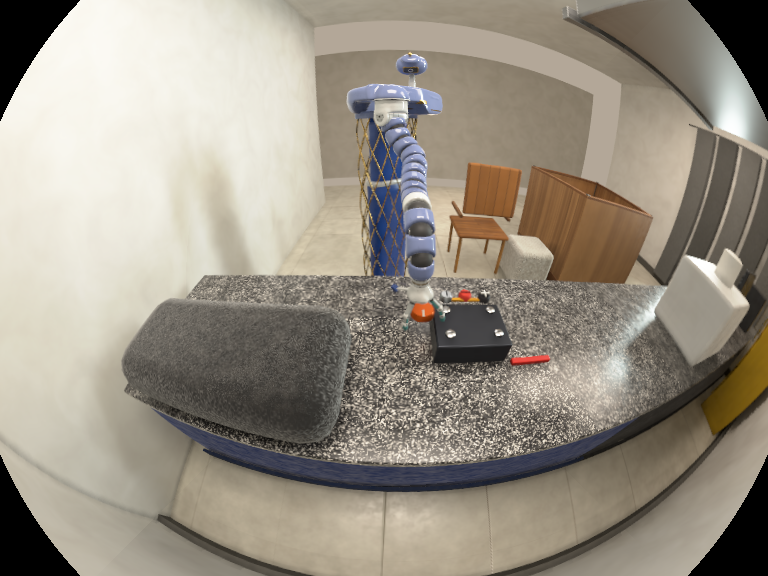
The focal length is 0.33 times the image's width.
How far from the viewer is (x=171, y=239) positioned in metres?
1.192

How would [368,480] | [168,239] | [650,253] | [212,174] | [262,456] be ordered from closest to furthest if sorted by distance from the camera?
[262,456] → [368,480] → [168,239] → [212,174] → [650,253]

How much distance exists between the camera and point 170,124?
0.945m

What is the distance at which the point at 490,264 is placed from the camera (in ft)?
9.684

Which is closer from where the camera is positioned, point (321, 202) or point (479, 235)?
point (479, 235)

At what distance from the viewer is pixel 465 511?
98.1cm

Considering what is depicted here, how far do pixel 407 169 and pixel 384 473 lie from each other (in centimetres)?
125.3

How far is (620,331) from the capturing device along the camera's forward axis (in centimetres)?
90.0

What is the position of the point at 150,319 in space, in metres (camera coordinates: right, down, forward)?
(-0.953, 0.129, 0.711)

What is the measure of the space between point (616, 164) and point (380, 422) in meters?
6.662

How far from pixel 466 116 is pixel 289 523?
7751 millimetres

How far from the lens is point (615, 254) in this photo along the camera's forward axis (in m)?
2.139

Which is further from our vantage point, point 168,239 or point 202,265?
point 202,265

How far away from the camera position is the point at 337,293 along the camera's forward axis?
46.59 inches

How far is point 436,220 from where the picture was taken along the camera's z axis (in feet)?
13.125

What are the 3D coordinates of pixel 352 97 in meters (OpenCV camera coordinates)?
(-0.161, -0.975, 1.028)

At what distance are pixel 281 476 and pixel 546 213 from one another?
11.998ft

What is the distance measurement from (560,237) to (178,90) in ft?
12.312

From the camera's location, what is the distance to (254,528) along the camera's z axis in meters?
0.842

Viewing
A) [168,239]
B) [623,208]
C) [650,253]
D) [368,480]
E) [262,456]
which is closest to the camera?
[262,456]

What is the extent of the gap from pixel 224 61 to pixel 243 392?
2454 millimetres

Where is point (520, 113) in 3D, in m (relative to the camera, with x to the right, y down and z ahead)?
(3.705, -4.736, 4.987)

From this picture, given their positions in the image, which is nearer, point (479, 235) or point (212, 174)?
point (212, 174)
